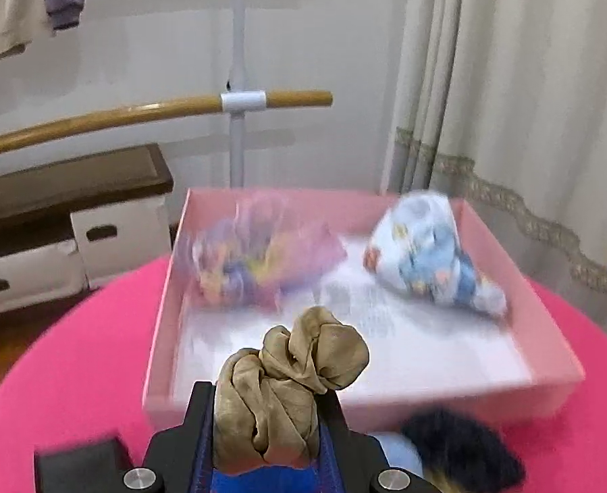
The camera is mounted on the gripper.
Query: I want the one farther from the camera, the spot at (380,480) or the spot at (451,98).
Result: The spot at (451,98)
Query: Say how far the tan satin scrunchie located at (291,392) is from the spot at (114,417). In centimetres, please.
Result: 23.1 cm
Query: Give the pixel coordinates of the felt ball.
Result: No felt ball in this image
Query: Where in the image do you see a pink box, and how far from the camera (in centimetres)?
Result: (462,395), 22.5 cm
